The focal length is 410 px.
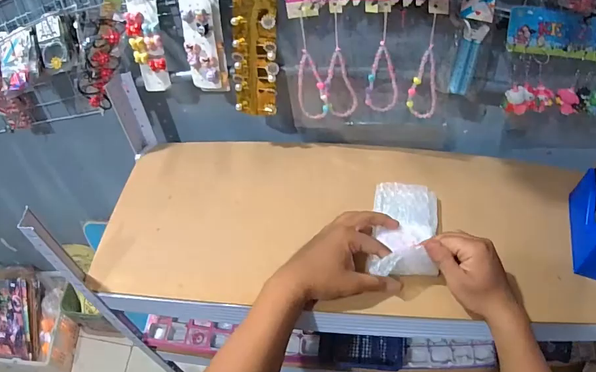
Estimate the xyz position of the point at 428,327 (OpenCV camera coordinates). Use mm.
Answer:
(224, 237, 639)

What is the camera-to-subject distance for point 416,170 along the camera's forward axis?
1.961 ft

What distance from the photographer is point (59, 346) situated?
3.801 ft

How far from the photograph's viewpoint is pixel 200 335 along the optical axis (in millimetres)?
643

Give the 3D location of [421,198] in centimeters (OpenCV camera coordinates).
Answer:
(16.8, 1.4, 54.1)

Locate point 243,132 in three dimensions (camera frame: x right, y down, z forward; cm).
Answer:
(-9.6, -9.6, 71.5)

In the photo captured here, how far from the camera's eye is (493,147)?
64.7 centimetres

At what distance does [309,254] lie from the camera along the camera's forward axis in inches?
17.69

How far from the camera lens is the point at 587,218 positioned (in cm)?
47.3

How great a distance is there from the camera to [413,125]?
2.138ft

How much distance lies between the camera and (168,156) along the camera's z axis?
0.661 m

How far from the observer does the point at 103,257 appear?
1.772ft
